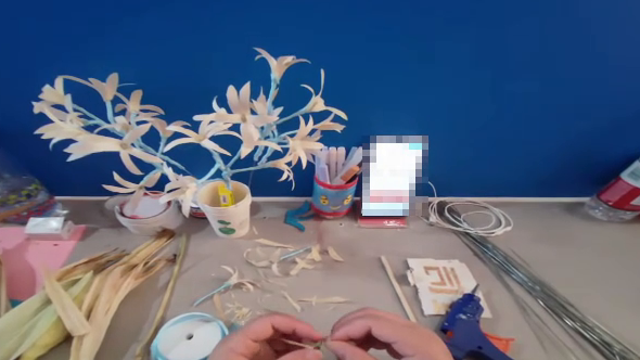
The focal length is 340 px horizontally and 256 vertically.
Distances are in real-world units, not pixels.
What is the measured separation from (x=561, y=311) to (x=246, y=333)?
1.272 ft

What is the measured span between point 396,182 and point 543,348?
0.31 metres

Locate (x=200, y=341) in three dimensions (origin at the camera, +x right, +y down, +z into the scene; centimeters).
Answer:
(-12.7, 22.8, 32.6)

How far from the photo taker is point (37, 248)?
17.54 inches

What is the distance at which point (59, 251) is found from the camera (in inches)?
17.47

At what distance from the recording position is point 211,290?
399 mm

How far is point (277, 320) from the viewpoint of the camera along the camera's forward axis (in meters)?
0.25

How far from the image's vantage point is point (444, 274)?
446mm

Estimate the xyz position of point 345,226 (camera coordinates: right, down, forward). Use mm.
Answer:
(38, 95, 523)

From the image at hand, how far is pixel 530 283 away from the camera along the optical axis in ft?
1.47

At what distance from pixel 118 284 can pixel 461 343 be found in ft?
1.29

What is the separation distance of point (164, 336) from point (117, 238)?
231 mm

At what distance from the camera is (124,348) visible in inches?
12.86

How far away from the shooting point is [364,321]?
0.831ft

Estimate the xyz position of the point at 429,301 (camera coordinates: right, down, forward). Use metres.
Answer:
(0.132, 0.197, 0.408)

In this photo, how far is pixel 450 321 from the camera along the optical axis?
0.37 meters
